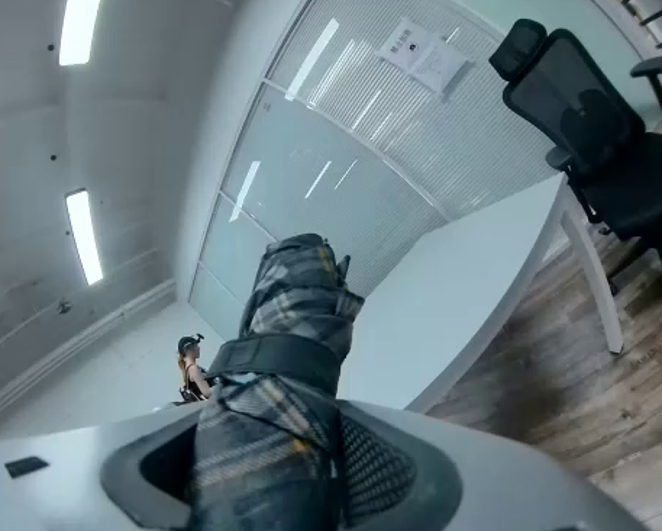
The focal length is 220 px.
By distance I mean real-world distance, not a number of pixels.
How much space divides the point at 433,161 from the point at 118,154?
9.663ft

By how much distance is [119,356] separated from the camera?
191.2 cm

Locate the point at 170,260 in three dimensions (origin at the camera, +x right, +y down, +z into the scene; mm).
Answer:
(-2276, -115, 2607)

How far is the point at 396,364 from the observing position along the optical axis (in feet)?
1.809

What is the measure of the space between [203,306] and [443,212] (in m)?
3.066

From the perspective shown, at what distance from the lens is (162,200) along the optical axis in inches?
86.77

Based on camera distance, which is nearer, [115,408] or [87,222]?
[87,222]

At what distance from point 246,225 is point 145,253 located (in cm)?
179.4

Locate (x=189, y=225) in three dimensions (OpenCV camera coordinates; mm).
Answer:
(-1645, -508, 2229)

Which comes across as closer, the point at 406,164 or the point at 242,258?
the point at 406,164

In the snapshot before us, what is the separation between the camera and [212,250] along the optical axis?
2277 millimetres

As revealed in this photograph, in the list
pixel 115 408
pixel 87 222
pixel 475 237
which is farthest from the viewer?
pixel 115 408

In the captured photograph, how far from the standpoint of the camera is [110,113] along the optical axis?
1.261 meters

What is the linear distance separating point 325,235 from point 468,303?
1336 mm

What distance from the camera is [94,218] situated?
1647mm

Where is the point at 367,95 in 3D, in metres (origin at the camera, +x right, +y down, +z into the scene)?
(0.270, -1.078, 1.250)

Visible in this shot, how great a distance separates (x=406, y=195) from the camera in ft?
4.694

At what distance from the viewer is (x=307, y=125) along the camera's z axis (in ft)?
4.759

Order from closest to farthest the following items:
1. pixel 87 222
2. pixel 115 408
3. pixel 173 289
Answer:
pixel 87 222 → pixel 115 408 → pixel 173 289

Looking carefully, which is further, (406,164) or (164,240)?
(164,240)

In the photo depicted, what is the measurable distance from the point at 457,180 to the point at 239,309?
97.90 inches

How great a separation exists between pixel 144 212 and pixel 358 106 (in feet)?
9.371

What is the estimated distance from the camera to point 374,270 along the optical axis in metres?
1.717
